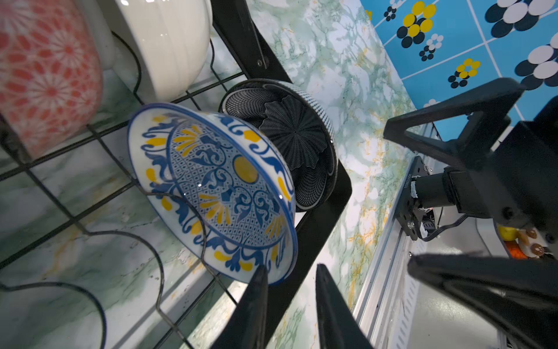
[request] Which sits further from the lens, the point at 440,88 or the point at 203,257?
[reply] the point at 440,88
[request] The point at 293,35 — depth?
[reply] about 327 millimeters
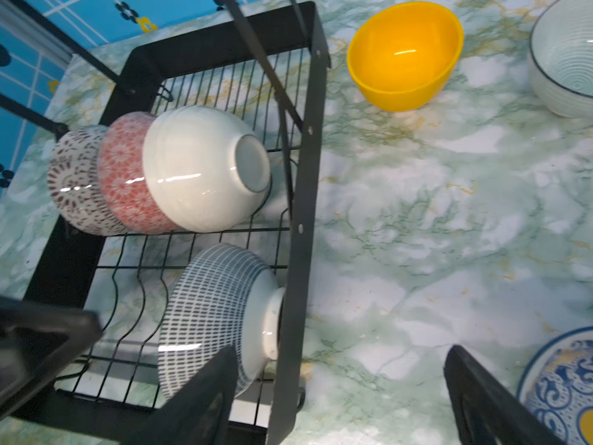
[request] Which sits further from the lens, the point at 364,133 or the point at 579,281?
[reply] the point at 364,133
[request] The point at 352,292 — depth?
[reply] about 238 millimeters
